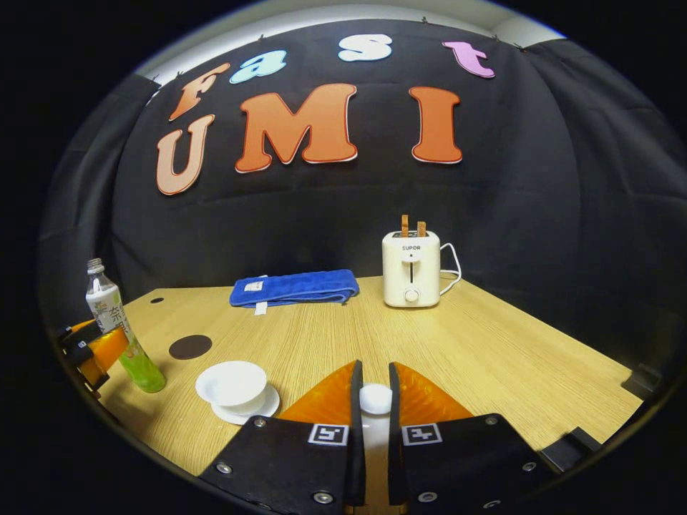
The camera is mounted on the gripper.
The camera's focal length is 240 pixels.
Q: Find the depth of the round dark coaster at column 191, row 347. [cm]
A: That's 32.7 cm.
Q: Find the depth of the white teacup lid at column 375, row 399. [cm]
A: That's 9.7 cm.
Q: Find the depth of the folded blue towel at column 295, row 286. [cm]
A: That's 61.2 cm.
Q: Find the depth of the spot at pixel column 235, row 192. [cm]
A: That's 64.6 cm.
